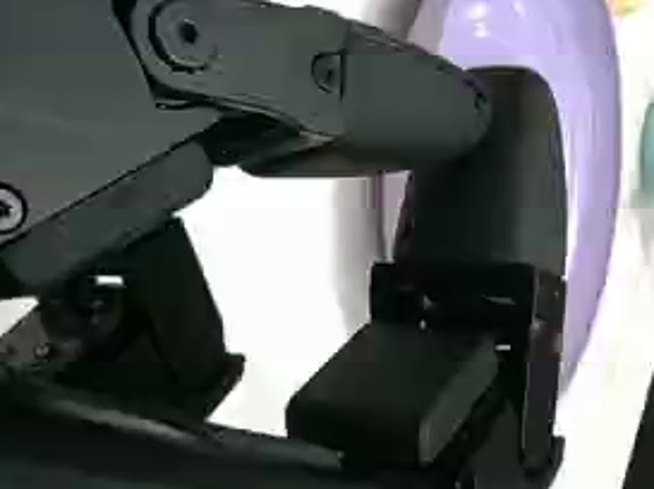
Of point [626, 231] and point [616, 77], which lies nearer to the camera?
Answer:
point [616, 77]
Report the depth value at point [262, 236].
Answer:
26.4 centimetres
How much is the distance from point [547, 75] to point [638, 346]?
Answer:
25.5 centimetres
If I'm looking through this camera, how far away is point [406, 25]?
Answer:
32.3 centimetres
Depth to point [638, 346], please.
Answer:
59.1 centimetres
